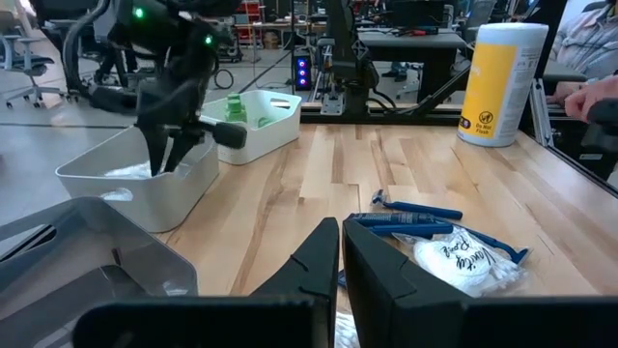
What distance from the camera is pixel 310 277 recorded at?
65 mm

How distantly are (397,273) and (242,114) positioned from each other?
571 millimetres

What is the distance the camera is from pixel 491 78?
0.555 meters

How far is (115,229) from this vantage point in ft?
0.988

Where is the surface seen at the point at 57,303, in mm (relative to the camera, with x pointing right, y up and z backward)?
(-232, -115, -282)

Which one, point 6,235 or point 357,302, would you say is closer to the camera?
point 357,302

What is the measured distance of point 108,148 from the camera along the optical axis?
17.25 inches

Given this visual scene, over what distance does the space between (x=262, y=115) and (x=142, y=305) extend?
0.673m

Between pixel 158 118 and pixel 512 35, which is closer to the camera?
pixel 158 118

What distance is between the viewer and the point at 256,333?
0.036 meters

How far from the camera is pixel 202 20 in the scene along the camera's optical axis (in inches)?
13.69

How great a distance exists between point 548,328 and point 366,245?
5.0cm

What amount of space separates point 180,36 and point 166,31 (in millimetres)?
15

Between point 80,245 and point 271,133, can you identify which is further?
point 271,133

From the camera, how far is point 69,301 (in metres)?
0.286

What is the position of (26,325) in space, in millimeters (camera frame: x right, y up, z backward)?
(-232, -121, -252)

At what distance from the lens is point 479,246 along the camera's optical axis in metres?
0.300
